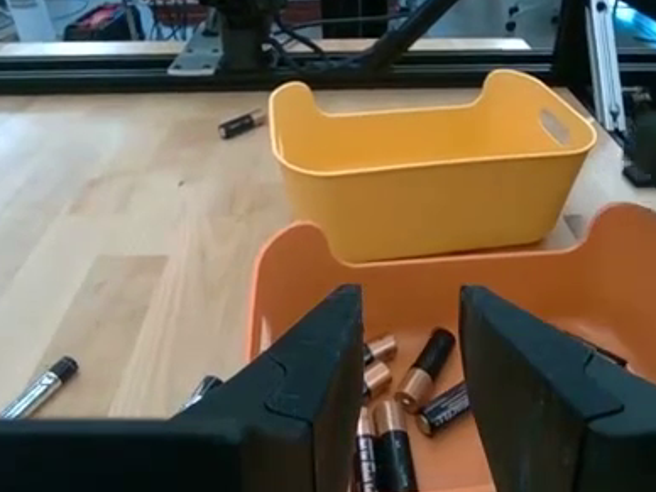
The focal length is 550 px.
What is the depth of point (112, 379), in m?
0.284
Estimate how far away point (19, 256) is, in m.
0.366
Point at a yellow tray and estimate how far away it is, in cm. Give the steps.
Pixel: (418, 181)
Edge pixels: (282, 175), (586, 156)
Apparent size = sqrt((586 - 282)^2 + (175 - 156)^2) = 305 px
Real size: about 18.1 cm
Distance from the camera = focal length * real size / apparent size = 550 * 18.1 / 305 = 32.6 cm
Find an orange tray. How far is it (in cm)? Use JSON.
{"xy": [638, 301], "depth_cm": 28.3}
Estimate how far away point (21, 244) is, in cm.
37.7
